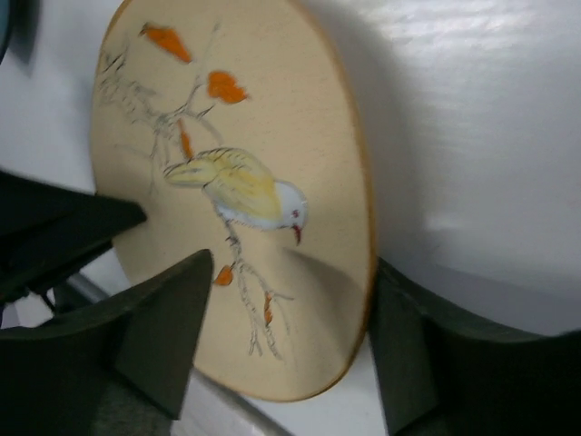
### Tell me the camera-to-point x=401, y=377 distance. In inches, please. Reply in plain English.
The camera is 3.6 inches from point x=401, y=377.

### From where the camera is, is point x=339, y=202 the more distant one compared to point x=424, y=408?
yes

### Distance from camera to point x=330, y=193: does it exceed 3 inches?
yes

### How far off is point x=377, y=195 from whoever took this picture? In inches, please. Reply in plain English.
Maybe 5.5 inches.

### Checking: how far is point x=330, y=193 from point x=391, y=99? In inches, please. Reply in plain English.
About 1.5 inches.

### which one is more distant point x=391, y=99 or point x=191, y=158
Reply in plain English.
Point x=191, y=158 is deeper.

